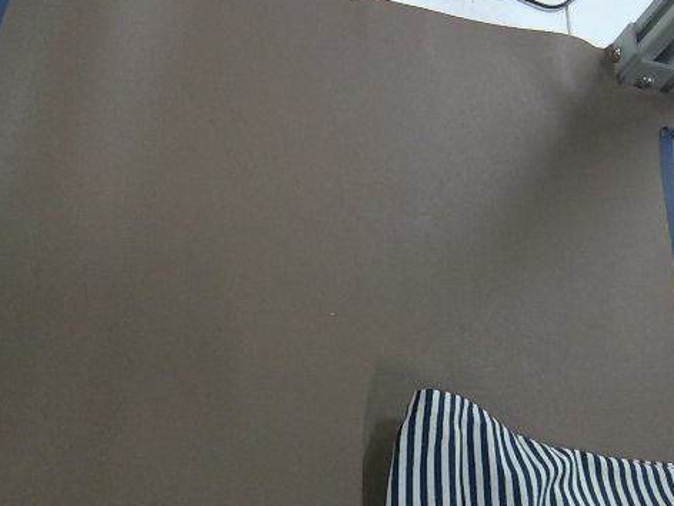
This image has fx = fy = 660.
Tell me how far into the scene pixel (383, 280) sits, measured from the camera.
33.6 centimeters.
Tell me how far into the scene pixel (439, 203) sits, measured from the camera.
36.3 centimeters.
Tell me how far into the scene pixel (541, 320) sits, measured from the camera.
34.6 centimeters.
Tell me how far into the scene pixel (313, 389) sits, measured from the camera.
30.5 centimeters.
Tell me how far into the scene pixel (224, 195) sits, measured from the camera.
33.8 centimeters.
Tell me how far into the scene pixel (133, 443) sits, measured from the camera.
27.8 centimeters.
